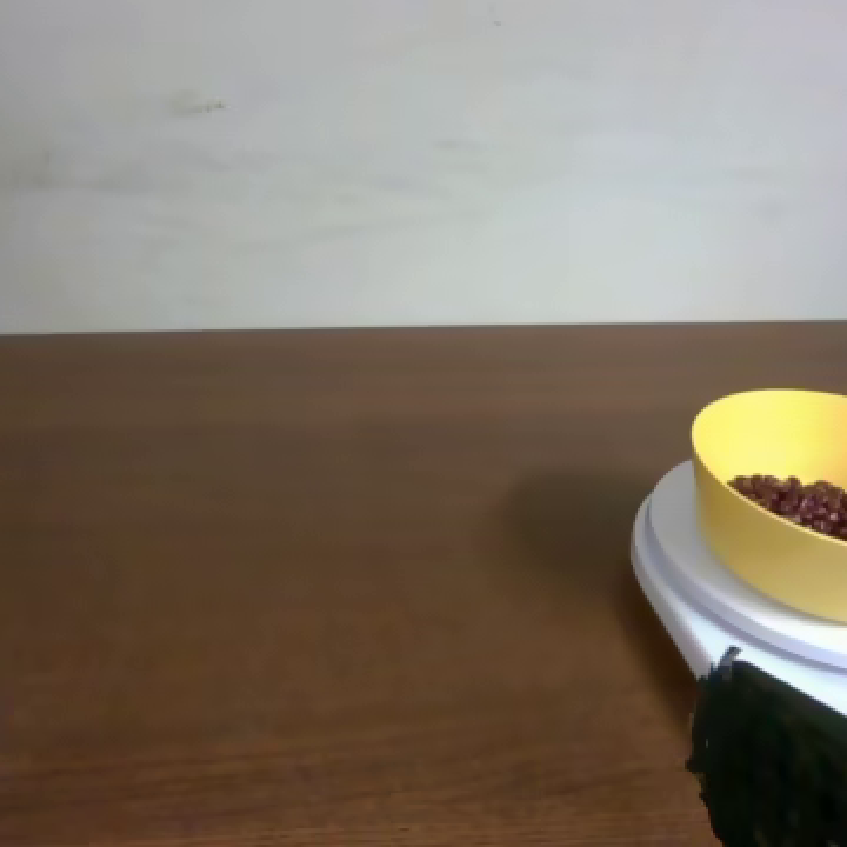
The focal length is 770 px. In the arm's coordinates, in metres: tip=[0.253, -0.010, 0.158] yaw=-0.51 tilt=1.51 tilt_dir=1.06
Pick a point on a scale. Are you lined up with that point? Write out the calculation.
Scale: pixel (730, 587)
Where the gripper would land if lowered straight down: below the image
Error right in the image ≈ 0.156 m
Error up in the image ≈ 0.172 m
Image right, in the arm's axes = (cos(yaw), sin(yaw)) = (cos(-0.51), sin(-0.51)) = (0.873, -0.488)
Image up, in the arm's axes = (-sin(yaw), cos(yaw)) = (0.488, 0.873)
Move = error right × image right + error up × image up = 0.156 × (0.873, -0.488) + 0.172 × (0.488, 0.873) = (0.220, 0.074) m
New position = tip + move = (0.253, -0.010) + (0.220, 0.074) = (0.473, 0.064) m
Length of the move = √(0.220² + 0.074²) = 0.232 m
Lined up (within 0.02 m)? 0.232 ≥ 0.02, so no
